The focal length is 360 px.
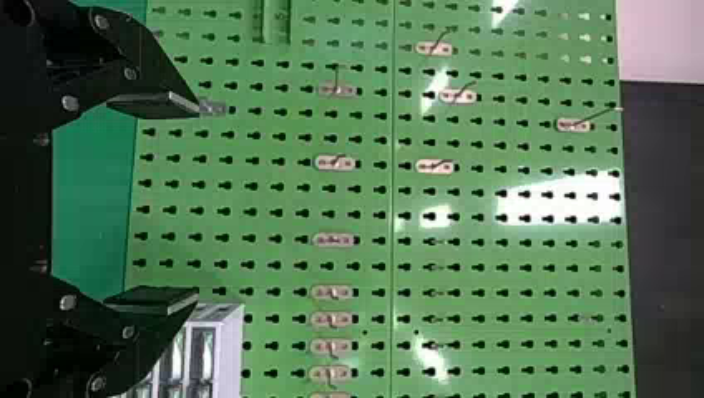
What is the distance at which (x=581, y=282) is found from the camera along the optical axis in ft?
2.269

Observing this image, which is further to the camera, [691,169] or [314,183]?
[691,169]

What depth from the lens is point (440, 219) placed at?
0.683 metres

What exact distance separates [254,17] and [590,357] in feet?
3.031

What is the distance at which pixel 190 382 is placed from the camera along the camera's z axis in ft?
1.599

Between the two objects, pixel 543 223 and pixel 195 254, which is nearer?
pixel 195 254

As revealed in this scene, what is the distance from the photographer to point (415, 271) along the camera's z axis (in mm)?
670

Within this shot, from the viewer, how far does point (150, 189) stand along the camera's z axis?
65.3cm

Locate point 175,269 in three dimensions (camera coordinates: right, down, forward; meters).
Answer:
(-0.316, 0.123, 0.641)

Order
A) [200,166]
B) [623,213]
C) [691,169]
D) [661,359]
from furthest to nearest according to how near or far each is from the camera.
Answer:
[661,359] → [691,169] → [623,213] → [200,166]

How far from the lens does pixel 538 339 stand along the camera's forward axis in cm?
67.6

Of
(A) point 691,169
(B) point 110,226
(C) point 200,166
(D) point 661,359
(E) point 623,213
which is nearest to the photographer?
(B) point 110,226

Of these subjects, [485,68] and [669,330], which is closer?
[485,68]

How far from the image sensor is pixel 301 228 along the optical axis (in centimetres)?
66.3

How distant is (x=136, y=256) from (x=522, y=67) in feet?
2.713

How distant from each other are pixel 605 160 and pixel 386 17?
525mm

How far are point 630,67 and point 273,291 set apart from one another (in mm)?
1199

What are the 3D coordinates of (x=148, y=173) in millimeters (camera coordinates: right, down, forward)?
(-373, -52, 656)

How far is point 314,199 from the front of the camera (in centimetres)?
67.0

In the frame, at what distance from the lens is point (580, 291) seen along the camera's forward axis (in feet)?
2.261

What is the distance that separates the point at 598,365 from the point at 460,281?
1.030 ft

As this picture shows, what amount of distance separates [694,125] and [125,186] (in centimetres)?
174.2

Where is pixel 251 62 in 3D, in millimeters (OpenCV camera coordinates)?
(-195, -273, 699)
